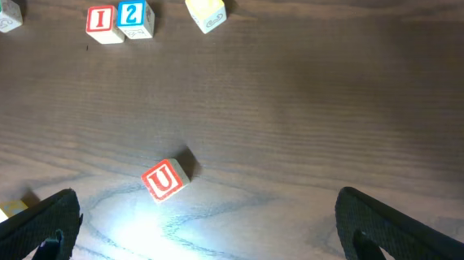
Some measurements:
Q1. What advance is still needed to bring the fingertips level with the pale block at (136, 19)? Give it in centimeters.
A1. 21.2 cm or so.

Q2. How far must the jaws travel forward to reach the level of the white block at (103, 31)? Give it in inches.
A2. Roughly 8.4 in ahead of the tips.

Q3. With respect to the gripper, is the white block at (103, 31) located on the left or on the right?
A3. Pretty sure it's left.

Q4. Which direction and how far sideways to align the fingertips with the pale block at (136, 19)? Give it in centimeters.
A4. 7.0 cm to the left.

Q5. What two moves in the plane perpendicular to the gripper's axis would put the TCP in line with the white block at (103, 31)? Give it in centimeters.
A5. Move 10.6 cm to the left and 3.4 cm up.

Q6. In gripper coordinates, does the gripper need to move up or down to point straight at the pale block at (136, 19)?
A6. For pointing at the pale block at (136, 19), the required vertical shift in the tool frame is up.

